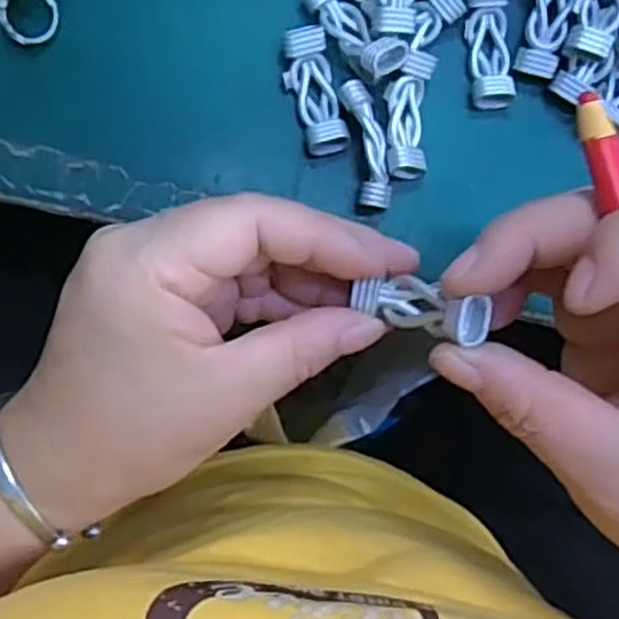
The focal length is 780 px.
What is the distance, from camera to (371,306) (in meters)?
0.236

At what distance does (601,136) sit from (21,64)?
19.8cm

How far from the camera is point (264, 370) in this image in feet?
0.728

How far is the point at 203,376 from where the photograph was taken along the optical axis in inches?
8.36

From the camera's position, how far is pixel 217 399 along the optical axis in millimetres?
215

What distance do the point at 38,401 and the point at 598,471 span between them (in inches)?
5.93

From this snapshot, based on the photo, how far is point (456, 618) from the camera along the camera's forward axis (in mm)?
216

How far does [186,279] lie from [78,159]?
0.102 metres

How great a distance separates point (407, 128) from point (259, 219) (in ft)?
0.326

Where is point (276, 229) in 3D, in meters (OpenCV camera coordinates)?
(-0.009, -0.021, 0.210)

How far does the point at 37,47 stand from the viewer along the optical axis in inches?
10.86

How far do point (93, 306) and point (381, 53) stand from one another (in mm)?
136

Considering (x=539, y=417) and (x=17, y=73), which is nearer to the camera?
(x=539, y=417)

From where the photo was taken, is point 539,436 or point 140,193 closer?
point 539,436

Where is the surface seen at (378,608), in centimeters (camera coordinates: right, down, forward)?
(1.8, 7.8, 20.8)

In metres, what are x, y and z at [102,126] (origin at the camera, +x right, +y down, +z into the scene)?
(-0.075, -0.067, 0.282)

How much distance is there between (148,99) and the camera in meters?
0.284

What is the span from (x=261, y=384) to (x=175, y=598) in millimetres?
61

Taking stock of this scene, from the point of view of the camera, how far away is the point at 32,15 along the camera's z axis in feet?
0.889

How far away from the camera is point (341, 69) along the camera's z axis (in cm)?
28.4

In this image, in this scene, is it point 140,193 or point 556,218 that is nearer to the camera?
point 556,218
